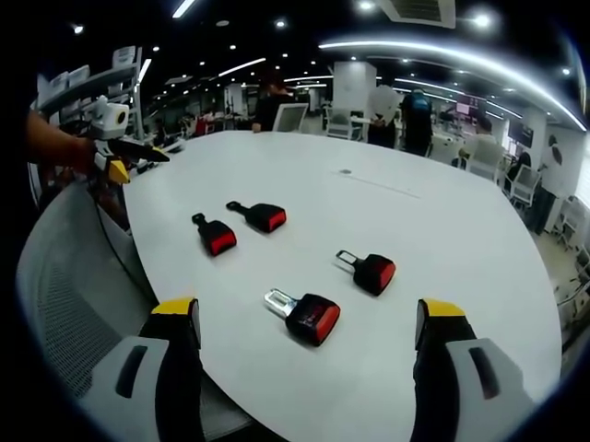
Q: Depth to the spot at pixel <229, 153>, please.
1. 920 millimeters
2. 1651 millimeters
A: 1. 920 millimeters
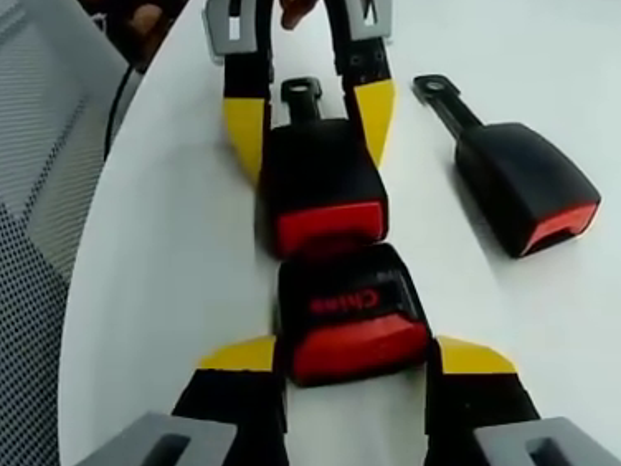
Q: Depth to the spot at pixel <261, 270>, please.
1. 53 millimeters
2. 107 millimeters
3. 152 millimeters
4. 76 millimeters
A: 3. 152 millimeters
